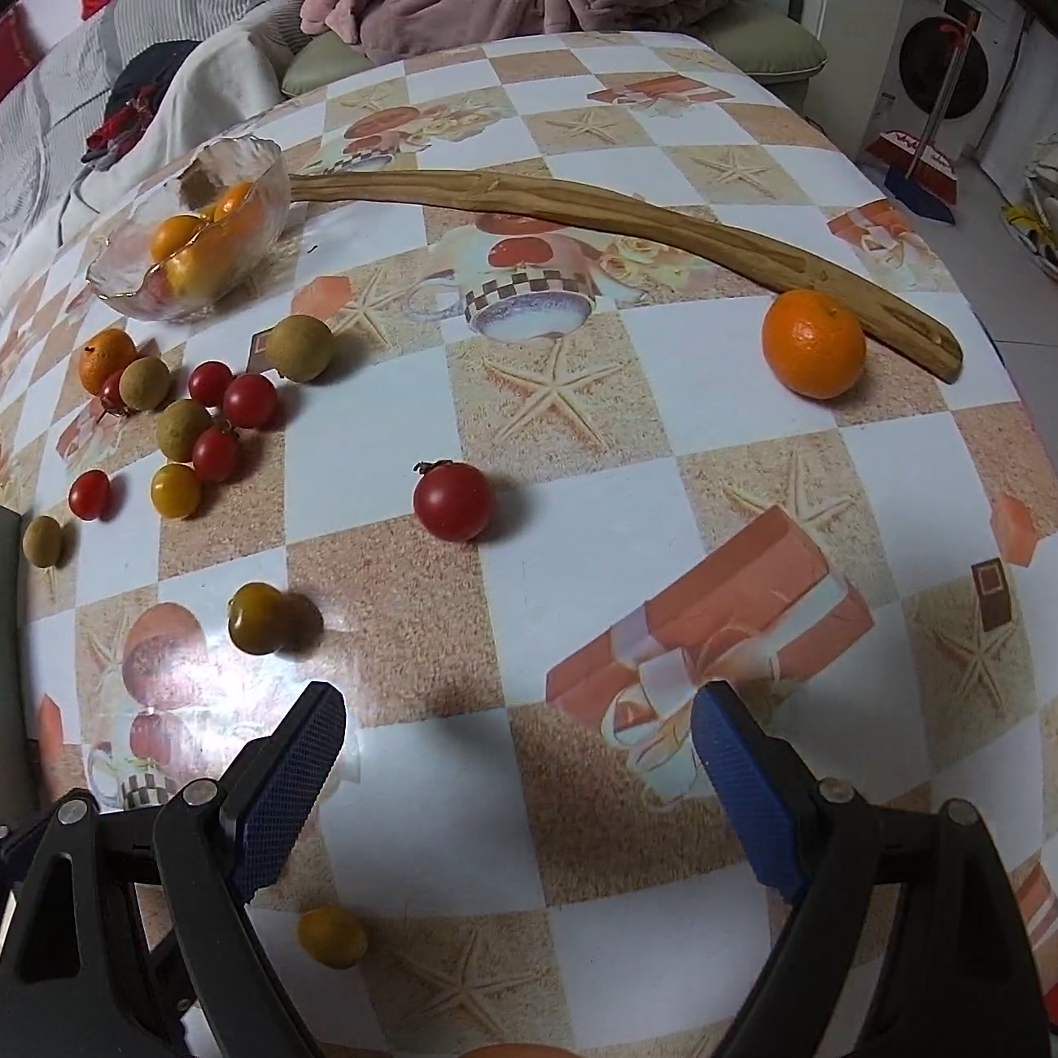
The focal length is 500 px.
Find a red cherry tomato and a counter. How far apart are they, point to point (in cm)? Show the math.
Red cherry tomato: at (452, 501), depth ≈ 13.5 cm
Counter: at (569, 521), depth ≈ 14.9 cm
Offset across the image ≈ 3.3 cm
Depth offset = 14.9 − 13.5 = 1.4 cm
Total distance = √(offset across the image² + depth offset²) = √(3.3² + 1.4²) = 3.6 cm
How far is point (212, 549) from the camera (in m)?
0.162
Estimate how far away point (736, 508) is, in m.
0.144
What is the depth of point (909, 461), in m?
0.140
